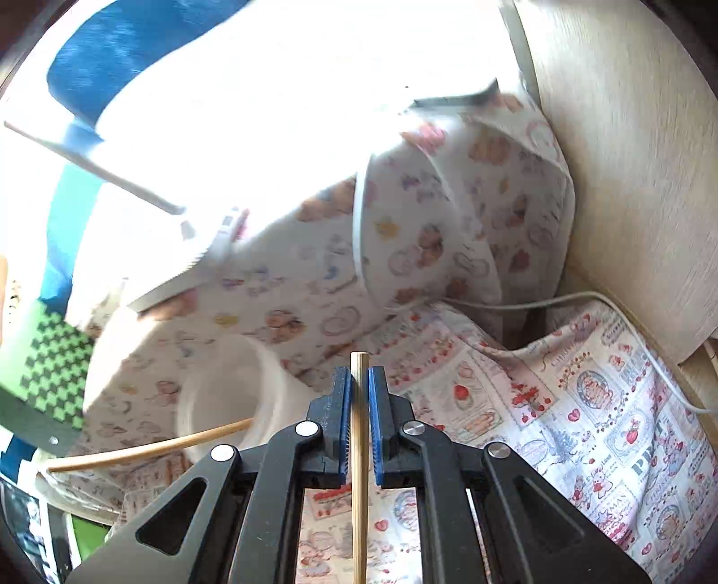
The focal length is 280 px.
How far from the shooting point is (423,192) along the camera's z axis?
173mm

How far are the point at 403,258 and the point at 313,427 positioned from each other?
6.28 inches

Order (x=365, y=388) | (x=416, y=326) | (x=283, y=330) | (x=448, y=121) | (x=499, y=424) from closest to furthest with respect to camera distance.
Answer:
(x=365, y=388), (x=448, y=121), (x=499, y=424), (x=283, y=330), (x=416, y=326)

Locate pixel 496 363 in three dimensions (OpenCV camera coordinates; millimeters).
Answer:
(107, 47, 192)

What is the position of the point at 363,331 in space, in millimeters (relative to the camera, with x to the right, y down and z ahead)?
(4, 26, 254)

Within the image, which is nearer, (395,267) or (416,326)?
(395,267)

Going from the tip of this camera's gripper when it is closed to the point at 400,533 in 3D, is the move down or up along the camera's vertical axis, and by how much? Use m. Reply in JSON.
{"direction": "down", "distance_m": 0.135}

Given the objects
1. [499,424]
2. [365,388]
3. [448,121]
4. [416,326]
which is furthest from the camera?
[416,326]

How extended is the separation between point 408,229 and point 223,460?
18.3 centimetres

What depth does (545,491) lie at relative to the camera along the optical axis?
0.150 feet

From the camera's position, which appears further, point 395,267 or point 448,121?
point 395,267

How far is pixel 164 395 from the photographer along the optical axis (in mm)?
209

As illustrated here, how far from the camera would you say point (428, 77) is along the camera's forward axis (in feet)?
0.639

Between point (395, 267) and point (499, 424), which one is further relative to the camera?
point (395, 267)

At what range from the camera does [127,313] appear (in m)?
0.231

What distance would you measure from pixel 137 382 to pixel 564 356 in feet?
1.231

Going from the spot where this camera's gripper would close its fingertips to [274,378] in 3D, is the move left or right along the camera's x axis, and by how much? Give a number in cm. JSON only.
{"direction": "left", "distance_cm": 5.4}

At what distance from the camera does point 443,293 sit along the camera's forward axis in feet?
0.842

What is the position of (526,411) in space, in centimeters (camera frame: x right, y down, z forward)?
(12.2, 7.9, 16.3)

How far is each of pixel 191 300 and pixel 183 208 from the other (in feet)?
0.204

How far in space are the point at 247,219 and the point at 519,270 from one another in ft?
0.938

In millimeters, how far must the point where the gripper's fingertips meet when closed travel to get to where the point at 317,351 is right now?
128

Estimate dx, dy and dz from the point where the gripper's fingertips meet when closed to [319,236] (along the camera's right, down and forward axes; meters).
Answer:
(-0.026, -0.079, 0.042)

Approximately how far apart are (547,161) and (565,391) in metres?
0.179

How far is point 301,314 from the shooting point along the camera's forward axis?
21.0 cm

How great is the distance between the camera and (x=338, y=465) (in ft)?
0.225

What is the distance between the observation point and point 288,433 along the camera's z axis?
0.076m
